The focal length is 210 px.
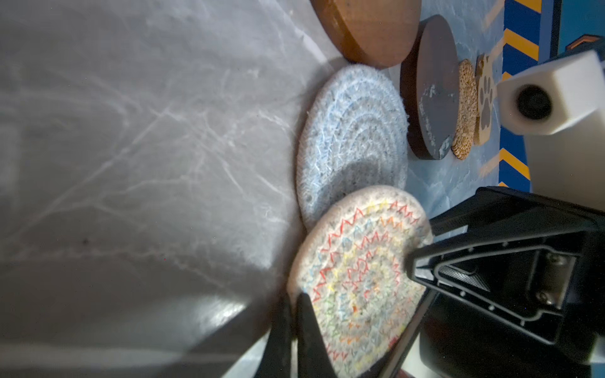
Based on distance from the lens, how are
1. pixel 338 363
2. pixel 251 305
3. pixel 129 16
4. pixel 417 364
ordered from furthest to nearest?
pixel 417 364, pixel 338 363, pixel 251 305, pixel 129 16

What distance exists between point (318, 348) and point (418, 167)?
173 millimetres

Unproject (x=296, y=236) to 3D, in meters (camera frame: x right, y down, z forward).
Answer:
(0.001, 0.023, 0.101)

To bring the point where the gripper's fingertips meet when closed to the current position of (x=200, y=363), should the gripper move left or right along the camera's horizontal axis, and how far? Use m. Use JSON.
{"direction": "left", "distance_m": 0.033}

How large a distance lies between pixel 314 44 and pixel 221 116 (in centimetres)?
5.9

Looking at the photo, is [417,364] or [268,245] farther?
[417,364]

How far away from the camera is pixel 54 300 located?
0.170ft

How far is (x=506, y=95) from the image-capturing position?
0.434ft

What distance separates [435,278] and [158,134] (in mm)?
154

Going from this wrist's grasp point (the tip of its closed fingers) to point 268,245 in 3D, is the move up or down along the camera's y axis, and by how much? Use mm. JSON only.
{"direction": "up", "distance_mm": 27}

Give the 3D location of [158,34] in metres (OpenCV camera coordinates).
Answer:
(-0.040, -0.041, 0.062)

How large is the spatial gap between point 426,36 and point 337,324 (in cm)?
19.0

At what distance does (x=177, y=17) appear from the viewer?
0.06 metres

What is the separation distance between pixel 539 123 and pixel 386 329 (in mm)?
145

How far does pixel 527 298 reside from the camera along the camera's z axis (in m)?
0.12

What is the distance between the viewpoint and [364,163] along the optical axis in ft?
0.40

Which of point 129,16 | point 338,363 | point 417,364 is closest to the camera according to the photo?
point 129,16

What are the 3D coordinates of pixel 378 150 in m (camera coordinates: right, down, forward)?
(0.051, -0.020, 0.129)

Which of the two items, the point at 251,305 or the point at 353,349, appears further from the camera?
the point at 353,349

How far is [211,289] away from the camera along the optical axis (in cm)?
7.6

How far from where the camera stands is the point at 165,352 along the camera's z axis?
0.07 metres

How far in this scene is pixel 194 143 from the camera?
0.07m

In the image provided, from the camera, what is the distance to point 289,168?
0.10 metres

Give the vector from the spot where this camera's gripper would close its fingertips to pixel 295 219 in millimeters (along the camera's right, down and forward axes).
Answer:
(1, -36, 5)

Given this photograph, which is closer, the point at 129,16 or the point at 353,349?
the point at 129,16

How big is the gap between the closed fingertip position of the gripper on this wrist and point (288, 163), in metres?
0.06

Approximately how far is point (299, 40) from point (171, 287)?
10.4 centimetres
